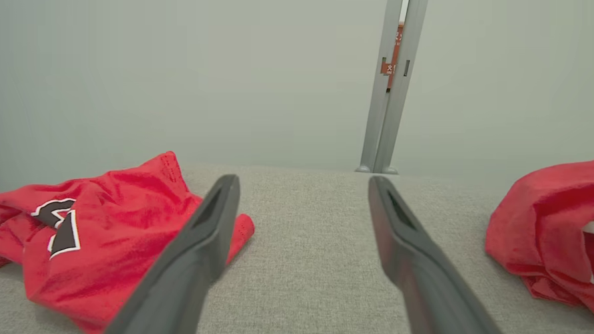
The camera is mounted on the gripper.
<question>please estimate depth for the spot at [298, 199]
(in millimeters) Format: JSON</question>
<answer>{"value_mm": 392}</answer>
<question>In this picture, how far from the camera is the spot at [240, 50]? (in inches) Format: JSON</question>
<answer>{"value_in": 27}</answer>
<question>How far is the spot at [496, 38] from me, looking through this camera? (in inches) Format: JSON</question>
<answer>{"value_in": 26}</answer>
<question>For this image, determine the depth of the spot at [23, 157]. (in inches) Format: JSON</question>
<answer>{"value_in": 30}</answer>
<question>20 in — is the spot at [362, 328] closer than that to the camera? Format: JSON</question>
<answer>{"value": true}</answer>
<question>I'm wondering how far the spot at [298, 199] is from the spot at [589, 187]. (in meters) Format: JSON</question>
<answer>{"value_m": 0.27}</answer>
